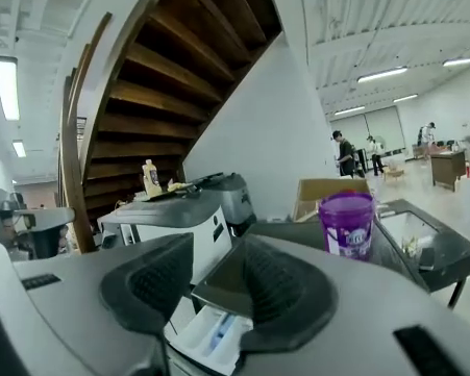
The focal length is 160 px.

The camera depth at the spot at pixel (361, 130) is 13.1 feet.
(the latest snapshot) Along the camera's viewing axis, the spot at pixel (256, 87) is 4.9 feet out.
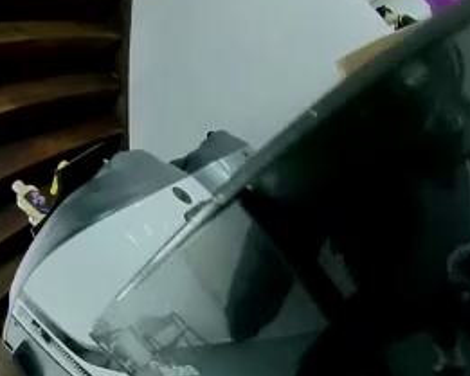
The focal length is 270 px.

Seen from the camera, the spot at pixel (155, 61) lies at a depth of 5.2 feet.
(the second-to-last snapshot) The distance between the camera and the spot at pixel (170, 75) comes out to 3.0 feet.
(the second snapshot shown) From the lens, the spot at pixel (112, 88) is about 5.2 feet away.
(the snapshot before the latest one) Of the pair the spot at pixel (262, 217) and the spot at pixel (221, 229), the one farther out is the spot at pixel (262, 217).
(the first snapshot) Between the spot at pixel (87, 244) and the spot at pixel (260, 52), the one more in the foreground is the spot at pixel (87, 244).
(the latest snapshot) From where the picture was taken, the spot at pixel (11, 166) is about 3.6 feet away.
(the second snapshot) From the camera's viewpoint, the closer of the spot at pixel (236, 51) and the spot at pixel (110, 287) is the spot at pixel (110, 287).
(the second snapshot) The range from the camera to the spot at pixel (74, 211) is 1.5 feet.
